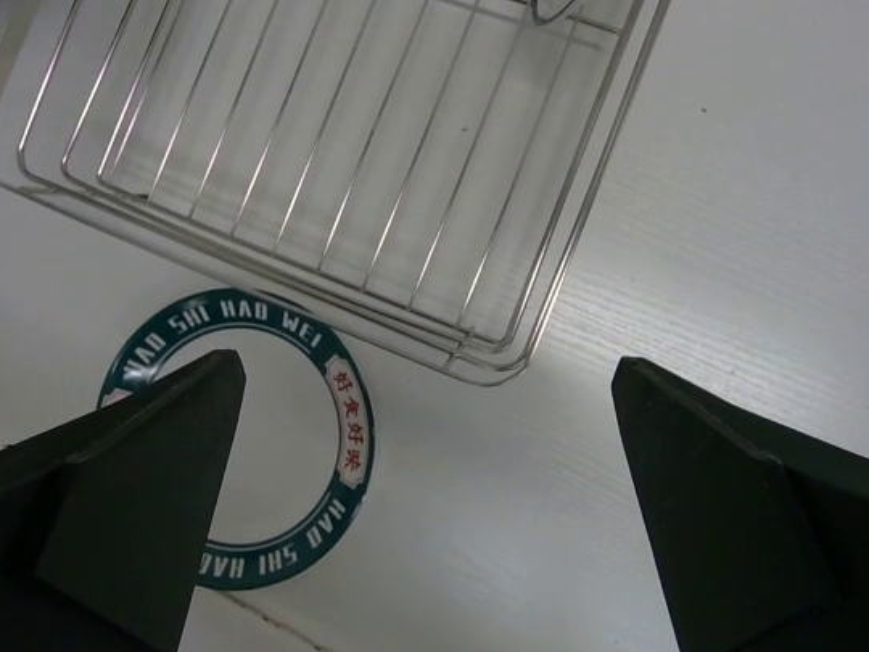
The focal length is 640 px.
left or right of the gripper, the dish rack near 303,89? left
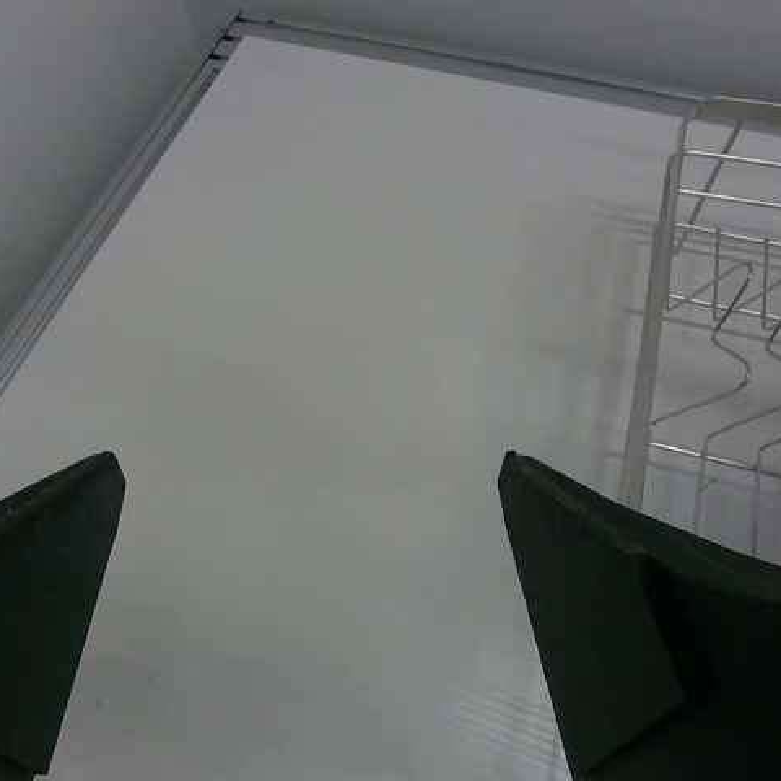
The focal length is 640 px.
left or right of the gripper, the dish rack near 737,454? right
